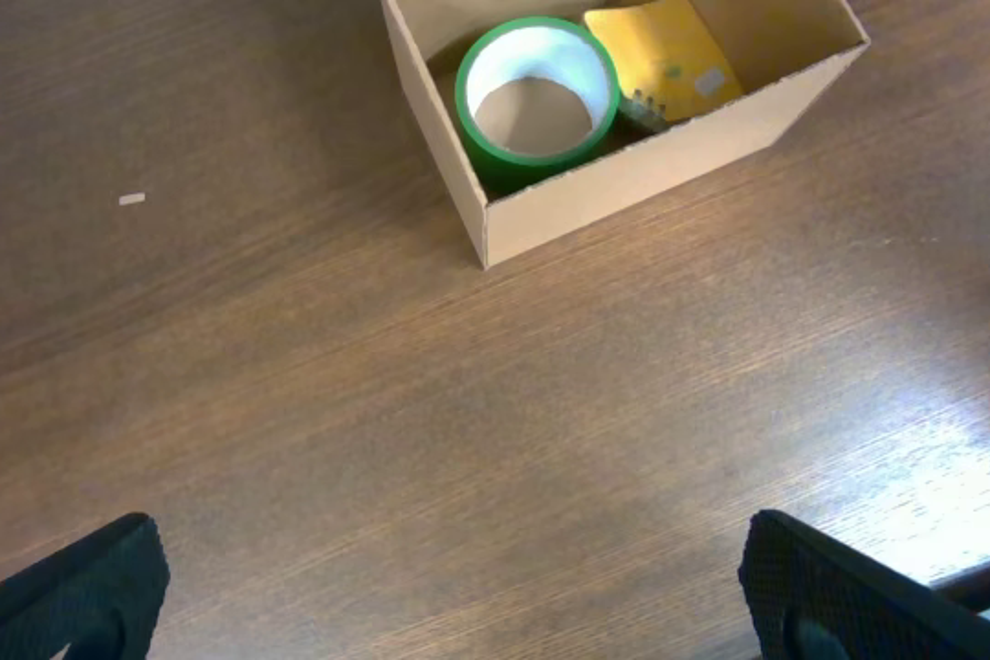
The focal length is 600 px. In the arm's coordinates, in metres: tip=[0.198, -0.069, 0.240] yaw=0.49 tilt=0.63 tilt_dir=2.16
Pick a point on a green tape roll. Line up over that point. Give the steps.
Green tape roll: at (539, 46)
Where the gripper would land: (489, 465)
Offset right in the image ≈ 0.029 m
Offset up in the image ≈ 0.244 m
Image right, in the arm's axes = (cos(yaw), sin(yaw)) = (cos(0.49), sin(0.49)) = (0.882, 0.471)
Image up, in the arm's axes = (-sin(yaw), cos(yaw)) = (-0.471, 0.882)
Move = offset right × image right + offset up × image up = 0.029 × (0.882, 0.471) + 0.244 × (-0.471, 0.882) = (-0.089, 0.229) m
Goal = tip + move = (0.198, -0.069) + (-0.089, 0.229) = (0.109, 0.160) m
Distance to move = √((-0.089)² + 0.229²) = 0.246 m
Lined up already (within 0.02 m)? 0.246 ≥ 0.02, so no
